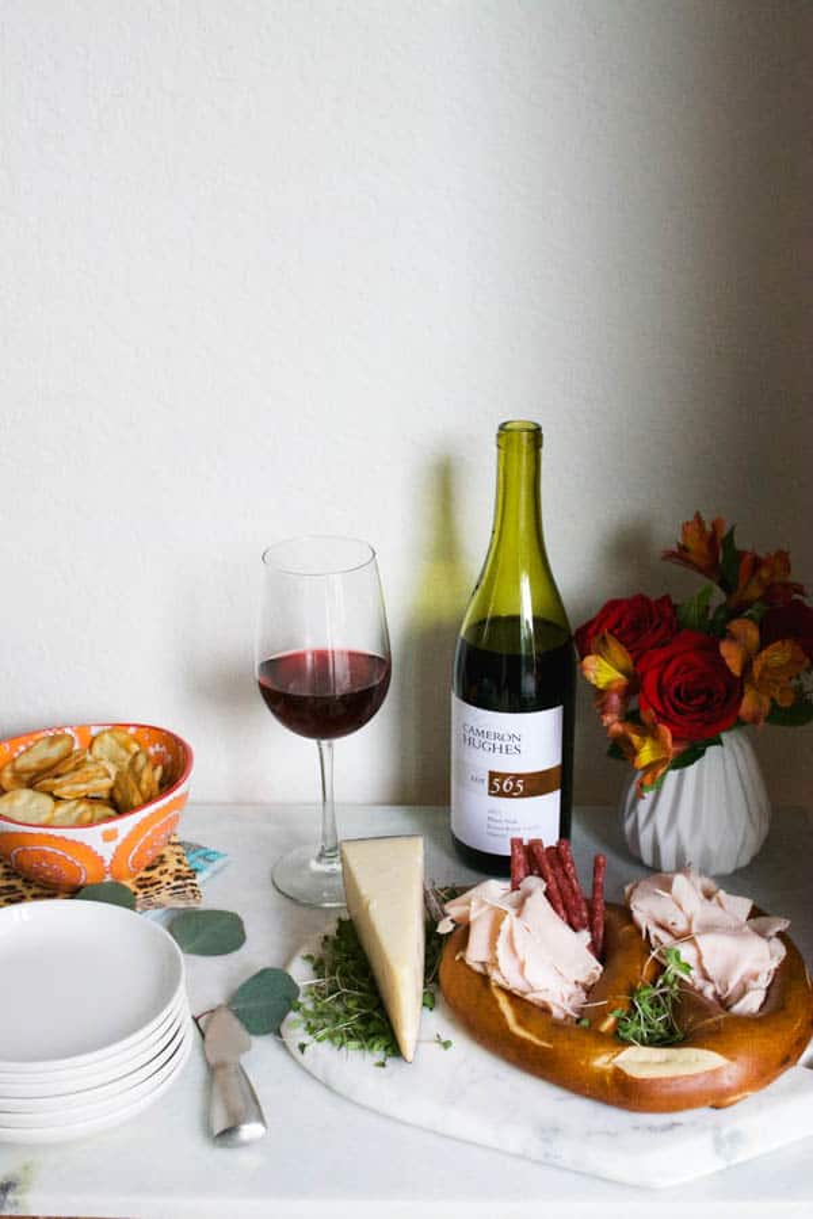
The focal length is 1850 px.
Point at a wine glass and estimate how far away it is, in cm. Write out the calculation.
Location: (321, 675)
Edge pixels: (316, 905), (321, 537)
Span in the image = √((321 - 316)² + (905 - 537)²) = 368 px
True span ≈ 22.8 cm
Depth = focal length · true span / span in the image = 1850 · 22.8 / 368 = 114.6 cm
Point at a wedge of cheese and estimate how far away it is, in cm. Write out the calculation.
Location: (390, 924)
Edge pixels: (377, 840), (409, 1059)
Span in the image = √((409 - 377)² + (1059 - 840)²) = 221 px
True span ≈ 12.5 cm
Depth = focal length · true span / span in the image = 1850 · 12.5 / 221 = 104.6 cm
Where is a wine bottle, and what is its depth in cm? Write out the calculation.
Location: (512, 680)
Edge pixels: (504, 871), (525, 420)
Span in the image = √((525 - 504)² + (871 - 420)²) = 451 px
True span ≈ 28.5 cm
Depth = focal length · true span / span in the image = 1850 · 28.5 / 451 = 116.9 cm
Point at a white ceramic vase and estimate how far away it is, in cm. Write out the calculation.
Location: (702, 811)
Edge pixels: (632, 852), (762, 778)
Span in the image = √((762 - 632)² + (852 - 778)²) = 150 px
True span ≈ 9.5 cm
Depth = focal length · true span / span in the image = 1850 · 9.5 / 150 = 117.2 cm
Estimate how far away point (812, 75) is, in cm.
114.1
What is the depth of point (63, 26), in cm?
115.0
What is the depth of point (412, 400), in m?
1.213
